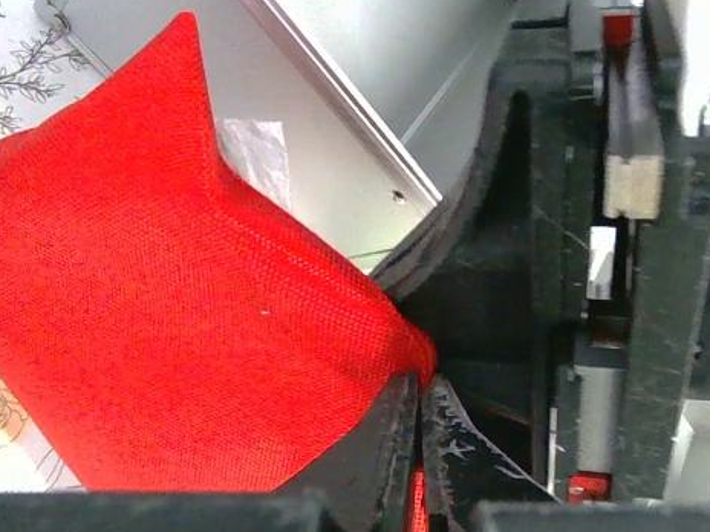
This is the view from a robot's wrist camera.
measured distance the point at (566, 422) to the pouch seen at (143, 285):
11.1 centimetres
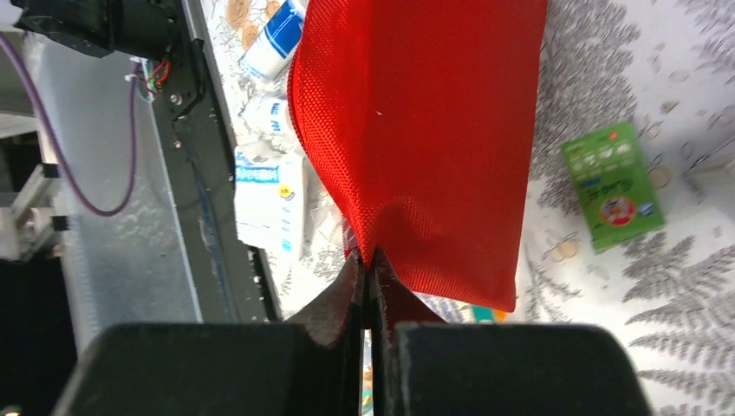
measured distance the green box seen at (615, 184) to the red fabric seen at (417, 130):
13.7 centimetres
